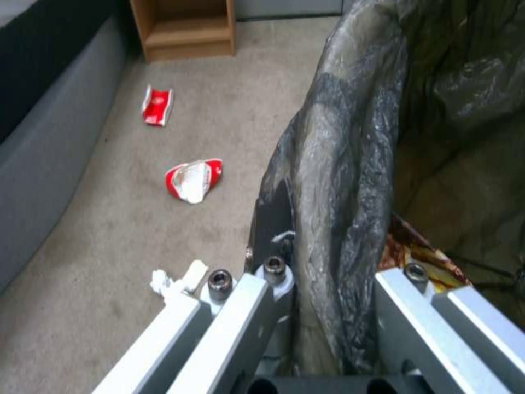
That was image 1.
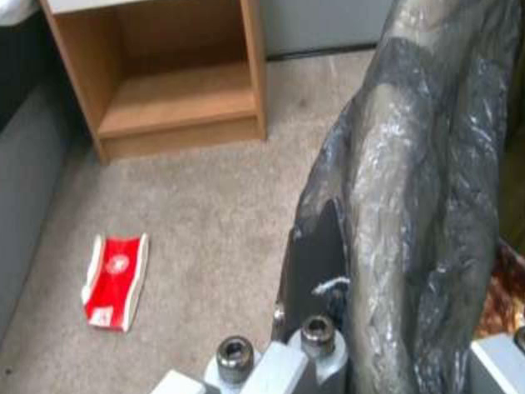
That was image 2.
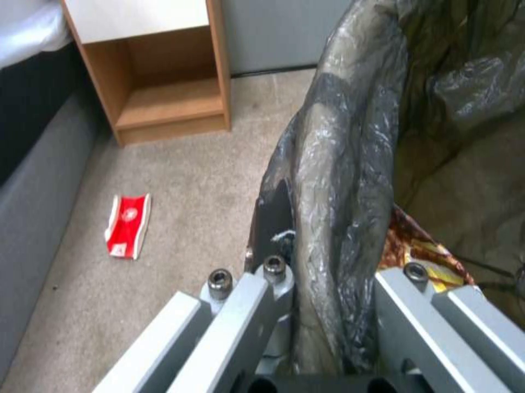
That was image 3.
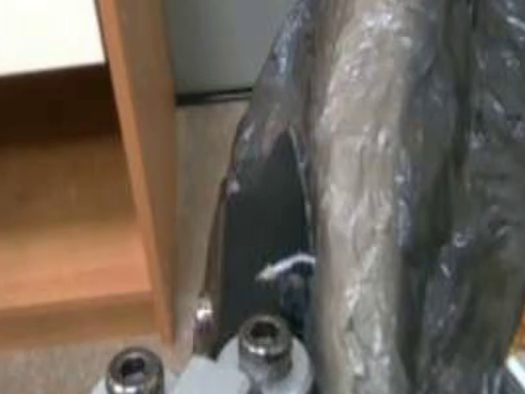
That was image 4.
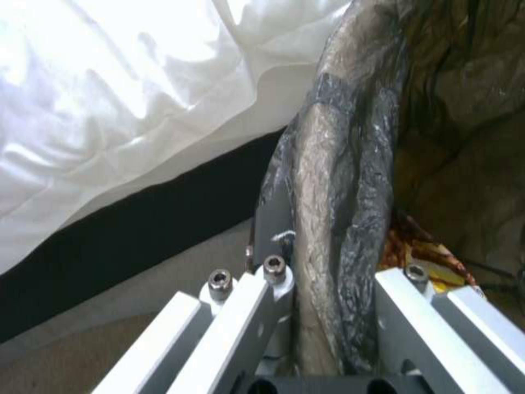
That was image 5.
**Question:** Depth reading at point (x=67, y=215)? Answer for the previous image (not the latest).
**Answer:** It's about 27.1 in away.

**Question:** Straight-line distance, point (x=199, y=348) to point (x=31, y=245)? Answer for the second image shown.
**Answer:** Roughly 16.4 in.

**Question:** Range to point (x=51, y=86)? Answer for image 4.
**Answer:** Approximately 32.2 in.

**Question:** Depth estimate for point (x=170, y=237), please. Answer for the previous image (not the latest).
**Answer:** 26.9 in or so.

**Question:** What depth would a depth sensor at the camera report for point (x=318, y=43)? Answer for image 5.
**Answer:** I'd estimate 11.9 in.

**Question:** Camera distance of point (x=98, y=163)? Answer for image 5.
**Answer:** 10.6 in from the camera.

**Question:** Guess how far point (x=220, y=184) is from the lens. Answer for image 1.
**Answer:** Point (x=220, y=184) sits about 29.3 in away.

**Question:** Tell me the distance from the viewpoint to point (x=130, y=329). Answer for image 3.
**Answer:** Around 22.0 in.

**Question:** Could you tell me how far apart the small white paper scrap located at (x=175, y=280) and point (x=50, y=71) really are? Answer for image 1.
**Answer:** My estimate is 21.0 in.

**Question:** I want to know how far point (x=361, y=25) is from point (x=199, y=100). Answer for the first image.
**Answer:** Looks like 36.6 in.

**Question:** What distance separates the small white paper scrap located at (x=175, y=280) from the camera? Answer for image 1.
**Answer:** I'd say 23.2 in.

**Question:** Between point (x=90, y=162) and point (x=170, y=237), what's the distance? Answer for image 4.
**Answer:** 5.1 in

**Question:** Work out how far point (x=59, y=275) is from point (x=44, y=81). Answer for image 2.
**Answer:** Somewhere around 13.3 in.

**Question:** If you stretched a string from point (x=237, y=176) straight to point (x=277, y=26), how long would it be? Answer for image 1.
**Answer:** About 33.4 in apart.

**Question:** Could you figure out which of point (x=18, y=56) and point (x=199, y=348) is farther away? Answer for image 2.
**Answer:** Point (x=18, y=56) is the farther one.

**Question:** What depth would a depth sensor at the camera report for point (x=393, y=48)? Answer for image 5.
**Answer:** I'd say 5.3 in.

